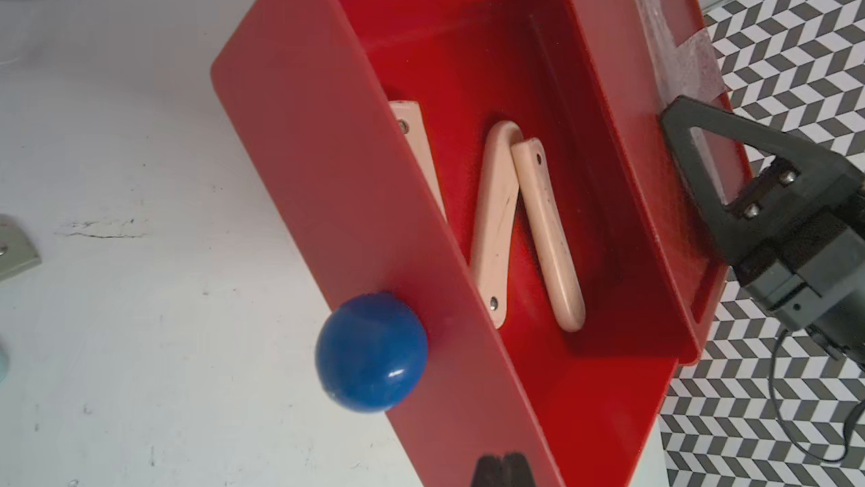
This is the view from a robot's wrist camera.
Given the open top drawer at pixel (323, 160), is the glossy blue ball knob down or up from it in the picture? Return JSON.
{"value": "down"}

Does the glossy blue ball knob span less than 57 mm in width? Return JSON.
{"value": true}

